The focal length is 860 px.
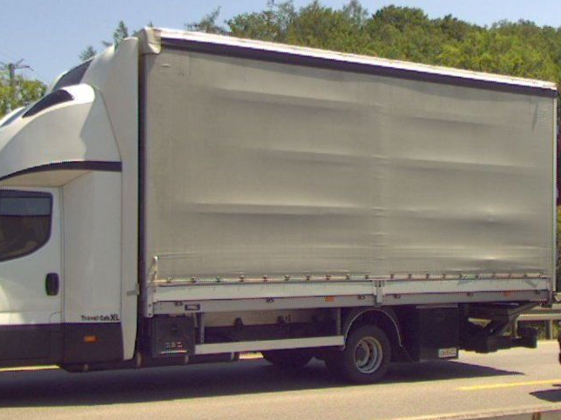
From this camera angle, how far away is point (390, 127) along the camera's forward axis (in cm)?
1062

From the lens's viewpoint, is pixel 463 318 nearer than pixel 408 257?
No

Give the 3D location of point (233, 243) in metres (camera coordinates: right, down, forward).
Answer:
(-0.52, 0.35, 9.42)

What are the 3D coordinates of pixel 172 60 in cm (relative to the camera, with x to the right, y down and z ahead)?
(-120, -160, 959)

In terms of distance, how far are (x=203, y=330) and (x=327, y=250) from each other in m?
1.77

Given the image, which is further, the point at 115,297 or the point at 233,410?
the point at 115,297

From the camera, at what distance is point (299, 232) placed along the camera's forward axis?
990 cm

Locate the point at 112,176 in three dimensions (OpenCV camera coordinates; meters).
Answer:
(-1.78, -0.34, 9.07)

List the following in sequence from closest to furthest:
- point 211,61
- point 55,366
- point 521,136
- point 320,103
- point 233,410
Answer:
point 233,410, point 55,366, point 211,61, point 320,103, point 521,136

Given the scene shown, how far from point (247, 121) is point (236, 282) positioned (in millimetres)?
1716

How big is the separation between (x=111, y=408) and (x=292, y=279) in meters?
2.69

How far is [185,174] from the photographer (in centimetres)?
931

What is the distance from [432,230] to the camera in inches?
431

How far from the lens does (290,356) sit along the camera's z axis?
1235 cm

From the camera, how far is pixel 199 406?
8.24m

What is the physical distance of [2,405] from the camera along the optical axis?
824 centimetres

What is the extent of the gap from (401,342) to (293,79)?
353 centimetres

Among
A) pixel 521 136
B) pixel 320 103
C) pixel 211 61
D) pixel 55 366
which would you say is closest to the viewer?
pixel 55 366

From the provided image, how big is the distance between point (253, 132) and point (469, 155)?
129 inches

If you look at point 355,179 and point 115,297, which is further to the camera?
point 355,179

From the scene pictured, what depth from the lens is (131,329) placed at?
9.13 m

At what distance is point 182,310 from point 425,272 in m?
3.36

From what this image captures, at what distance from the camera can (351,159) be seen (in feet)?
33.8
